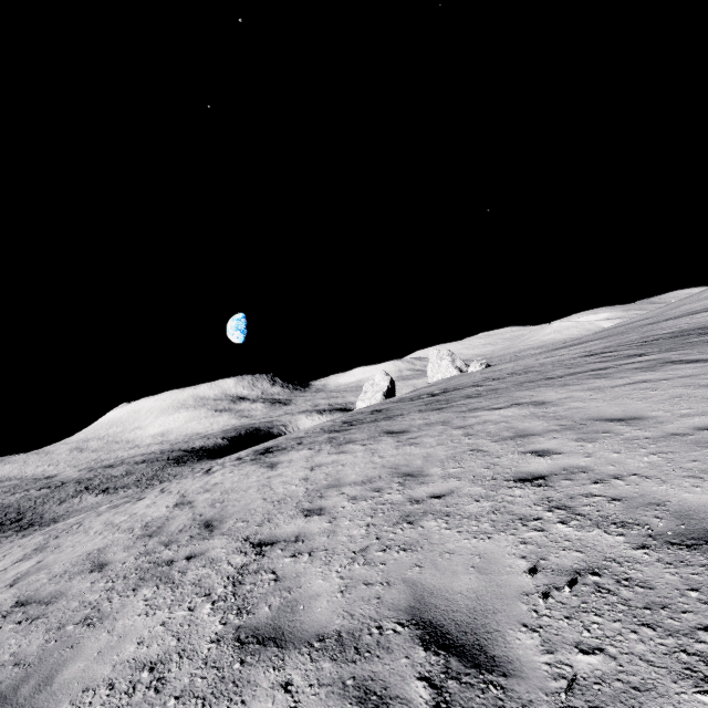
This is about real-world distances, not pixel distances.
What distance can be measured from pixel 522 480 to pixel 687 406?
3783 millimetres

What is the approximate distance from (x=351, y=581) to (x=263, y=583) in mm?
1193

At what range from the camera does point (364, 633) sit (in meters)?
3.07

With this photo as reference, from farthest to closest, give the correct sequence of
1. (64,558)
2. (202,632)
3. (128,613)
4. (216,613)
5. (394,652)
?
(64,558), (128,613), (216,613), (202,632), (394,652)

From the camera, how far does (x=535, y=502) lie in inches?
178

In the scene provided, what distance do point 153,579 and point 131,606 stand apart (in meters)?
0.69

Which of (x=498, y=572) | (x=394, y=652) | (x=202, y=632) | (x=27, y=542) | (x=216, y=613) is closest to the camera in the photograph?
(x=394, y=652)

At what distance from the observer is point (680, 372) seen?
879 centimetres

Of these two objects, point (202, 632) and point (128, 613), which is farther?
point (128, 613)

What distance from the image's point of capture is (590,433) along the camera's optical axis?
6363 millimetres

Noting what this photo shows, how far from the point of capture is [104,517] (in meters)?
12.1

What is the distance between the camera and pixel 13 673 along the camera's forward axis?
3861 millimetres

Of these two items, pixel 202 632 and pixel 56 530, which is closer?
pixel 202 632

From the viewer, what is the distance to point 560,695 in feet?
7.05

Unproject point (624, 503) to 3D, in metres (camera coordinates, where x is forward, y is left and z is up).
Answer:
(3.96, -3.02, -1.68)

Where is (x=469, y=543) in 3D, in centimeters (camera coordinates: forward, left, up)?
(402, -131, -216)

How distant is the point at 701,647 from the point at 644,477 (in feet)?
8.59

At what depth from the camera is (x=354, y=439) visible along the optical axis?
11781mm

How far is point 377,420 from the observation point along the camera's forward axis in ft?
49.1

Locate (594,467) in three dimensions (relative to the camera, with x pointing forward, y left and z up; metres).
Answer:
(5.01, -3.40, -1.60)

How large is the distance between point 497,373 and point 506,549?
20.4m

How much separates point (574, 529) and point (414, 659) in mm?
2226

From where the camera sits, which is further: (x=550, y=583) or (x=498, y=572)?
(x=498, y=572)
